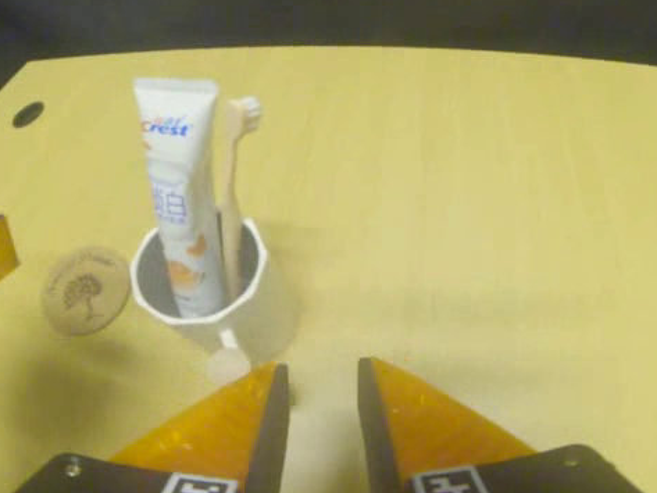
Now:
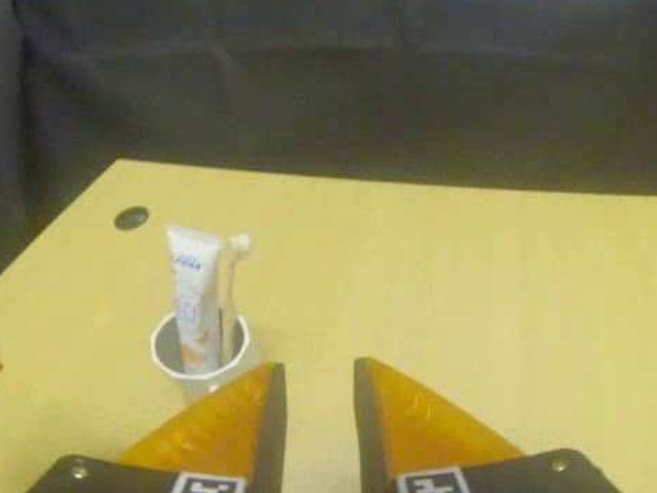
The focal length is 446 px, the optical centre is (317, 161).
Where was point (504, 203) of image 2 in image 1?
[412, 62]
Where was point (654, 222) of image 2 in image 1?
[594, 83]
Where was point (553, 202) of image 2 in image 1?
[470, 59]
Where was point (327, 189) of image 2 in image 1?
[220, 62]
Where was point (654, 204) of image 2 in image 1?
[595, 65]
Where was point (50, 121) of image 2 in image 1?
out of view
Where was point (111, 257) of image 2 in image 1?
[11, 155]
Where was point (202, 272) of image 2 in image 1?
moved
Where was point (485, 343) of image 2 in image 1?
[375, 211]
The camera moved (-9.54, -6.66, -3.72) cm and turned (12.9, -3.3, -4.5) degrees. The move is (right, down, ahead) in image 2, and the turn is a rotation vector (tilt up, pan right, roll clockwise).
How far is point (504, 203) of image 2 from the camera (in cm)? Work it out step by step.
Same point in image 1: (412, 62)
Lens distortion: too large to triangulate
Depth by eye: about 52.3 cm
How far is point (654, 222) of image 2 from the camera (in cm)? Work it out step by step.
Same point in image 1: (594, 83)
Lens distortion: too large to triangulate
Depth by eye: about 43.8 cm
